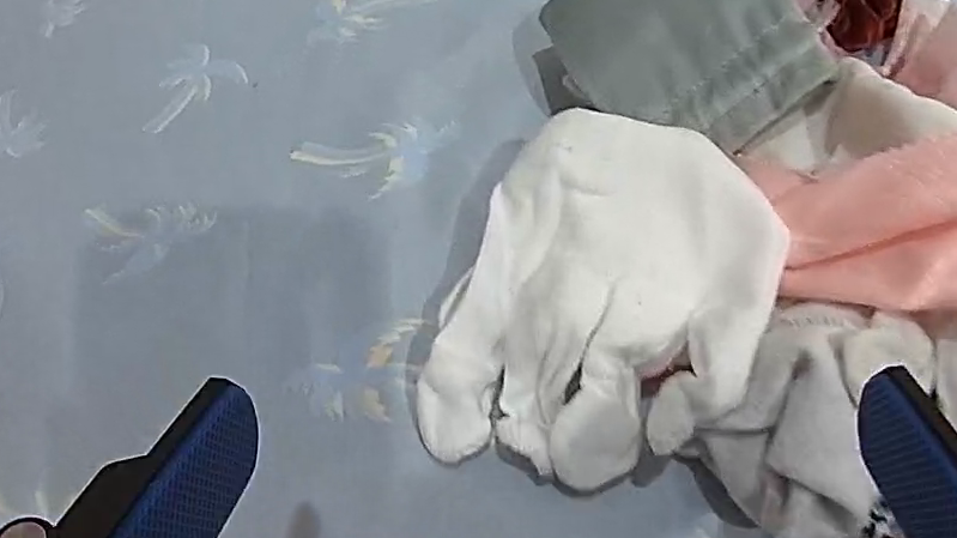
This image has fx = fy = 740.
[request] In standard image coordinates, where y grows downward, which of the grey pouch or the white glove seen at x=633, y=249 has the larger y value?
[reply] the white glove
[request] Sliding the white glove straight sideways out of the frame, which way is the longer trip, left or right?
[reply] left
